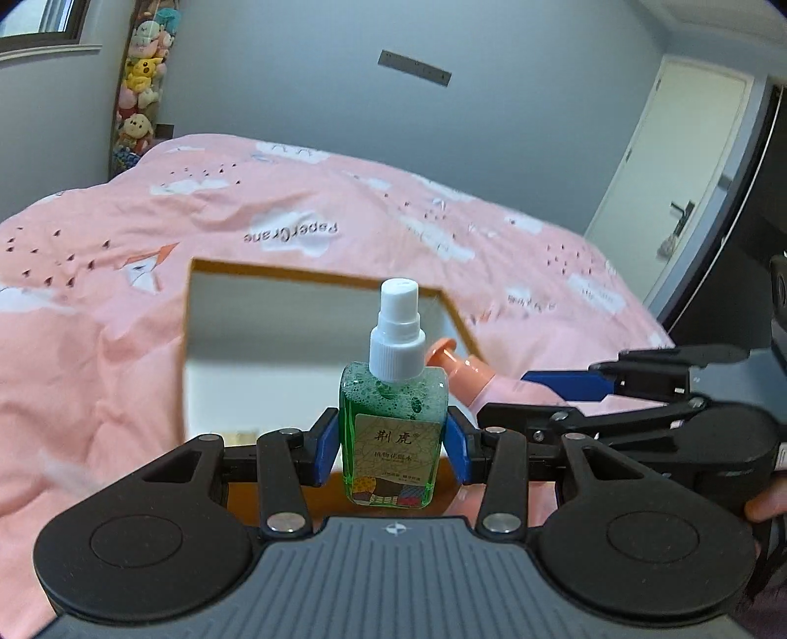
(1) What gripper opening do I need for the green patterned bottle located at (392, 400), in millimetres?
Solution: The green patterned bottle located at (392, 400) measures 41mm across.
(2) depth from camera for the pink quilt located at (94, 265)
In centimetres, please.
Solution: The depth of the pink quilt located at (94, 265) is 38.8cm.
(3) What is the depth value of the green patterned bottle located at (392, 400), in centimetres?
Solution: The green patterned bottle located at (392, 400) sits 13.5cm from the camera.
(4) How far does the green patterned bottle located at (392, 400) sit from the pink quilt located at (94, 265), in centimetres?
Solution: As the crow flies, the pink quilt located at (94, 265) to the green patterned bottle located at (392, 400) is 51.6cm.
